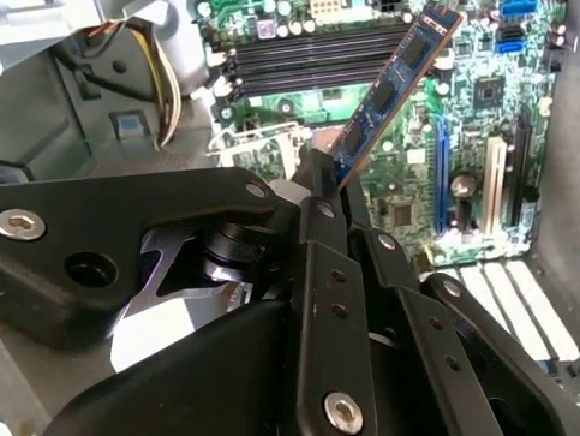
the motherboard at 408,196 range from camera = 382mm
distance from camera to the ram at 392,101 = 134mm
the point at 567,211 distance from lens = 344mm
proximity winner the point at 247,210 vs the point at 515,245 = the point at 247,210
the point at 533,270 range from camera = 403mm
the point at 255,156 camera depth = 365mm
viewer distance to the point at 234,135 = 336mm
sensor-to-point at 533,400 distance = 88mm
